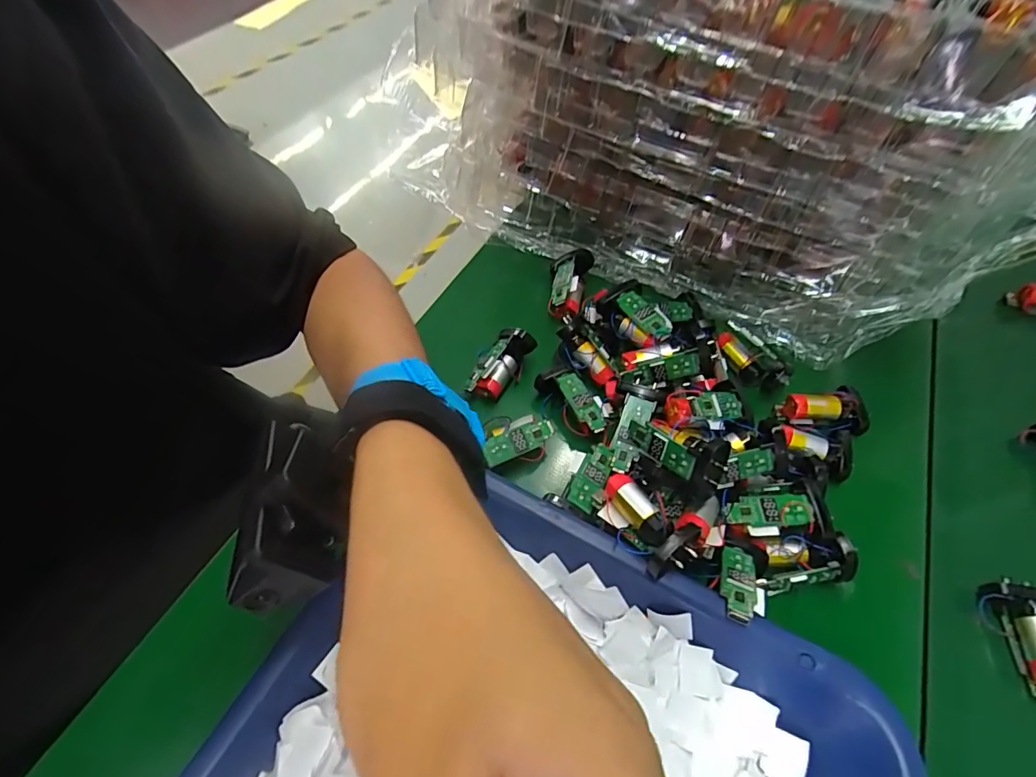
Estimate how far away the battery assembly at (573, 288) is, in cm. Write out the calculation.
Edge pixels: (580, 247), (559, 319)
True size ≈ 5.4 cm
Size in pixels = sqrt((580 - 559)^2 + (319 - 247)^2) = 75 px
Focal length ≈ 490 px
Depth = focal length * true size / size in pixels = 490 * 5.4 / 75 = 35.3 cm
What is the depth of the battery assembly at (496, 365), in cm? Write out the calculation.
Edge pixels: (521, 328), (483, 399)
True size ≈ 5.1 cm
Size in pixels = sqrt((521 - 483)^2 + (399 - 328)^2) = 81 px
Depth = focal length * true size / size in pixels = 490 * 5.1 / 81 = 30.9 cm
